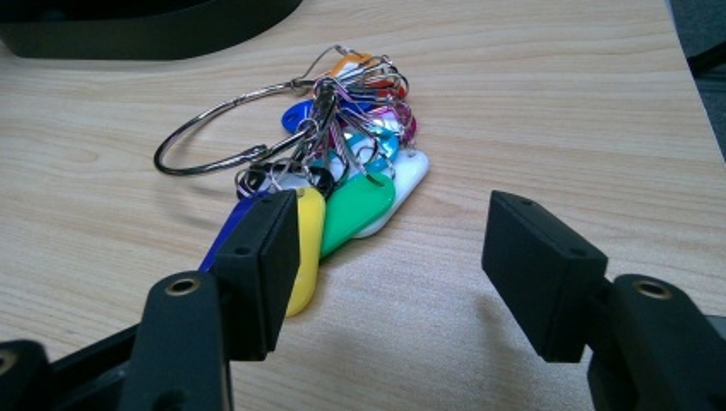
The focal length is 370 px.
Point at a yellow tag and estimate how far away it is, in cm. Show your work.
Position in the image: (310, 201)
Edges: (301, 310), (313, 189)
Apparent size = √((313 - 301)² + (310 - 189)²) = 122 px
Physical size ≈ 4.3 cm
Distance from the camera = focal length × physical size / apparent size = 370 × 4.3 / 122 = 13.0 cm
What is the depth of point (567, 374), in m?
0.10
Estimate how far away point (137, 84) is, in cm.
24.3
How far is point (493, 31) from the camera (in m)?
0.21
